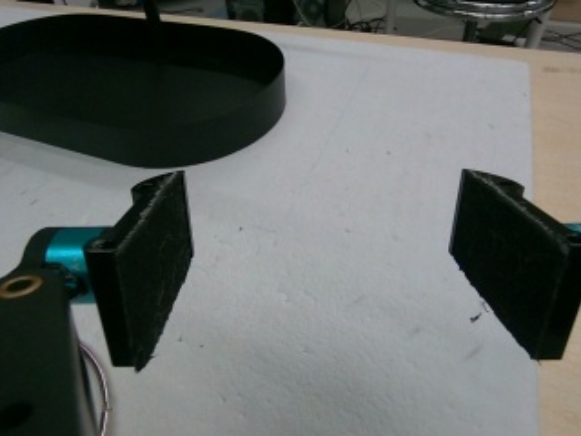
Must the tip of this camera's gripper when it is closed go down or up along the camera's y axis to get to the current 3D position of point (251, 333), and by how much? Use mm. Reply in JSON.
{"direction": "down", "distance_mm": 42}

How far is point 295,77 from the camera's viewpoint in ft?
1.09

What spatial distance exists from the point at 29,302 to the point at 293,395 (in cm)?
10.7

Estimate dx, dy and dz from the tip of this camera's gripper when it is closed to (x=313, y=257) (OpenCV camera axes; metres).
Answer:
(0.002, 0.013, 0.081)

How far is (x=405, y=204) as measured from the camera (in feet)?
0.71

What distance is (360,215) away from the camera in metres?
0.21

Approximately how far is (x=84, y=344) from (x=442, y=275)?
0.525 feet

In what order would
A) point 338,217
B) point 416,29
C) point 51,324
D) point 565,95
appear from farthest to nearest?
point 416,29, point 565,95, point 338,217, point 51,324

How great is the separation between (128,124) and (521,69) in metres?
0.32

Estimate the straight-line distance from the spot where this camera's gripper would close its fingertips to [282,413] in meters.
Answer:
0.07

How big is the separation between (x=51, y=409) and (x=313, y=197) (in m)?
0.18

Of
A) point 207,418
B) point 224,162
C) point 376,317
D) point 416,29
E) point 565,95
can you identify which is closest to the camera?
point 207,418

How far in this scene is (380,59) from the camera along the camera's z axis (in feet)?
1.14

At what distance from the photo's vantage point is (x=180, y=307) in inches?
6.94

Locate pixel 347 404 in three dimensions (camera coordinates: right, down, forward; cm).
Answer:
(2.1, 6.8, 14.4)

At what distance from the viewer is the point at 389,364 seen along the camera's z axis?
0.502ft

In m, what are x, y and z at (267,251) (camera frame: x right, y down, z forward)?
(-0.011, 0.017, 0.197)

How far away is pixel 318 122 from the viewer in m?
0.28

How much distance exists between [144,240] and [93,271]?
0.01 m

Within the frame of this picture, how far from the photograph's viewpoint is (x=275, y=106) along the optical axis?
0.27 metres

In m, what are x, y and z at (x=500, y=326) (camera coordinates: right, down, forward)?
(0.086, 0.044, 0.162)

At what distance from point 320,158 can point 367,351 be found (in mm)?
129

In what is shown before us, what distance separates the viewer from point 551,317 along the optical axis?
2.89 inches

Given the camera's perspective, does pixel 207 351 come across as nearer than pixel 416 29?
Yes

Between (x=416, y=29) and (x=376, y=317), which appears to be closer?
(x=376, y=317)

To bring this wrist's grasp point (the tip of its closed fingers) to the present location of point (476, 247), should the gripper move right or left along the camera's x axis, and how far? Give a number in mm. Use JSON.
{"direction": "right", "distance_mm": 37}

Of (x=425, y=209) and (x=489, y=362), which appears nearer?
(x=489, y=362)
